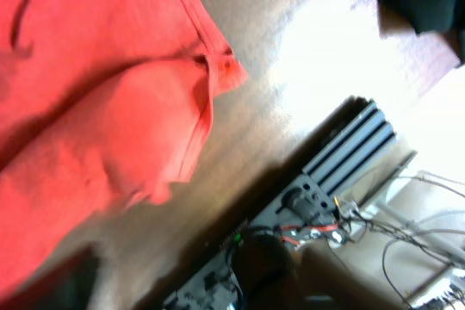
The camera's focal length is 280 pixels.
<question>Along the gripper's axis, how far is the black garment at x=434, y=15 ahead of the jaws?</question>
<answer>Looks like 214 millimetres.</answer>
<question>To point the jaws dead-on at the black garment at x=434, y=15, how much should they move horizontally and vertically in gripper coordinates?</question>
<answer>Move the gripper 216 millimetres right and 81 millimetres up.</answer>
